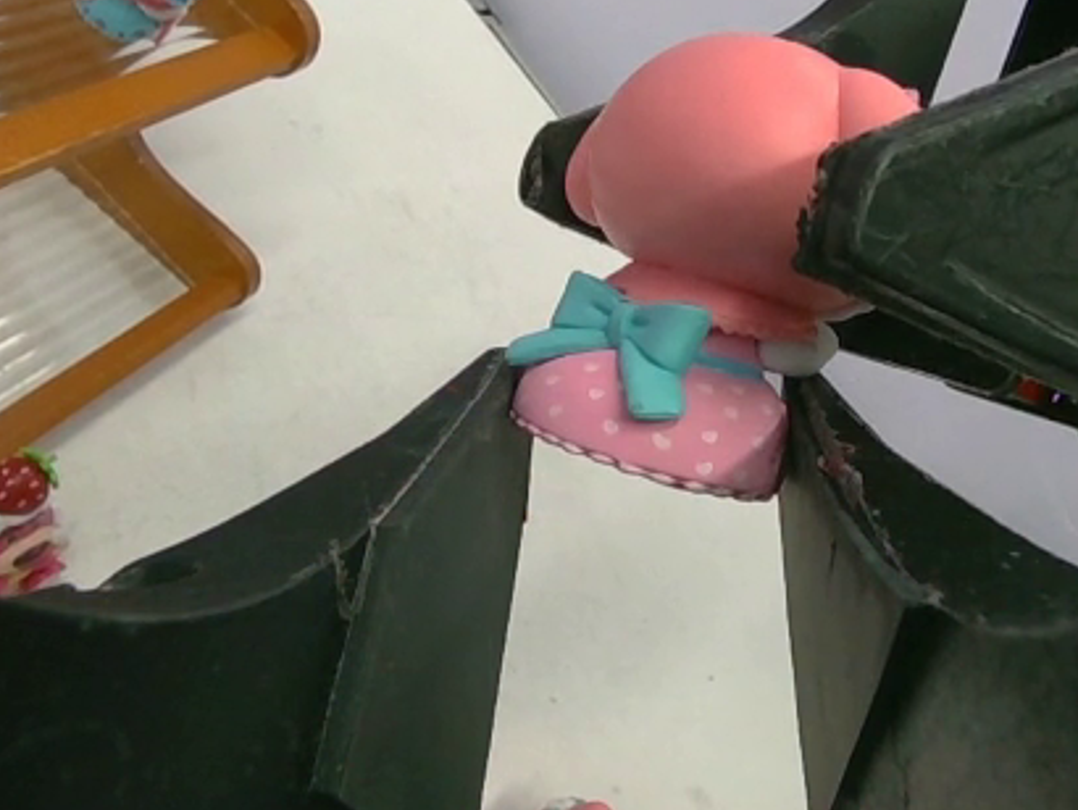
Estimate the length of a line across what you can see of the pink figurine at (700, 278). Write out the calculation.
Actual span ≈ 5.5 cm
Edge pixels: (637, 475), (778, 37)
Apparent span = sqrt((778 - 637)^2 + (475 - 37)^2) = 460 px
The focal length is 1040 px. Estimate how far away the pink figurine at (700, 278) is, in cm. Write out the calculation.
Depth = focal length * actual span / apparent span = 1040 * 5.5 / 460 = 12.4 cm
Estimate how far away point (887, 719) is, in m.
0.066
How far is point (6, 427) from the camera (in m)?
0.412
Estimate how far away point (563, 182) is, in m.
0.153
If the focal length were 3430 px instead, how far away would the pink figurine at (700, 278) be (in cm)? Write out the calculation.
Depth = focal length * actual span / apparent span = 3430 * 5.5 / 460 = 41.0 cm
